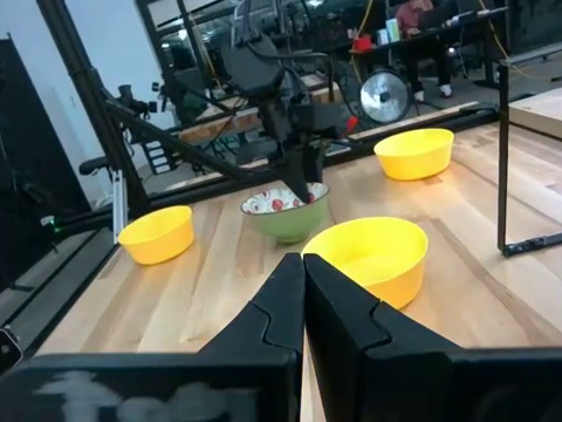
[request] please estimate depth for the surface at (x=385, y=144)
[reply] ~63.7cm
[request] The surface at (x=439, y=273) vs the surface at (x=512, y=106): is the first one farther from the camera? (yes/no)
[reply] no
[request] I want to know how far the surface at (x=526, y=103) is from the camera.
[reply] ~68.9cm
[request] Compute the depth of the surface at (x=63, y=34) in camera coordinates.
[reply] ~66.2cm
[request] Give me the depth of the surface at (x=473, y=134).
[reply] ~69.2cm
[request] For the log: distance between the surface at (x=235, y=189) and the surface at (x=63, y=34)?
[reply] ~41.1cm
[request] The surface at (x=235, y=189) — depth?
[reply] ~77.2cm
